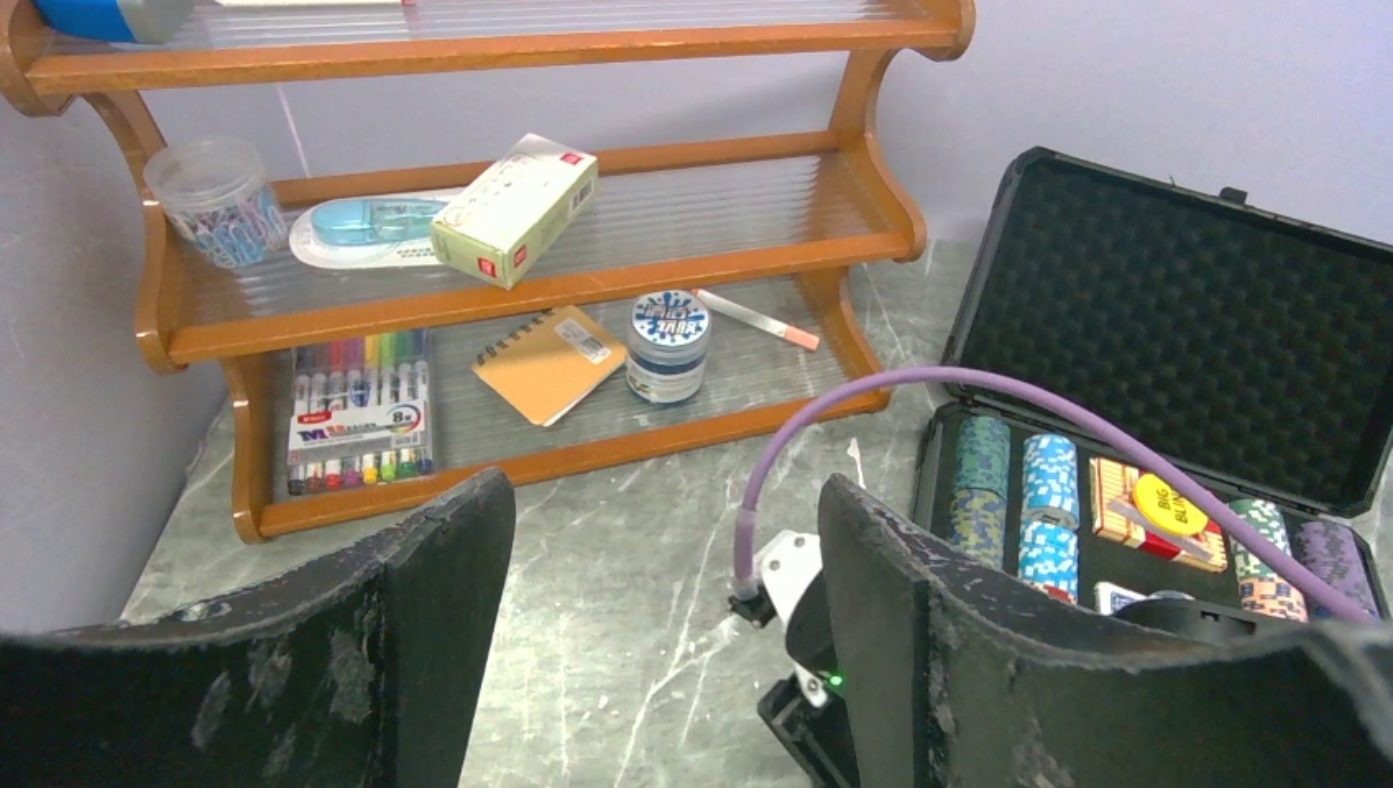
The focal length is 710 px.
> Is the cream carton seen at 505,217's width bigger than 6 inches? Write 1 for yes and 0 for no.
0
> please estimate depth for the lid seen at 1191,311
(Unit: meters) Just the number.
0.561
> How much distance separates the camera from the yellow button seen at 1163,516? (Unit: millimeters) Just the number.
493
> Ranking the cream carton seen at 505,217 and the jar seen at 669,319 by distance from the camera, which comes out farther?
jar
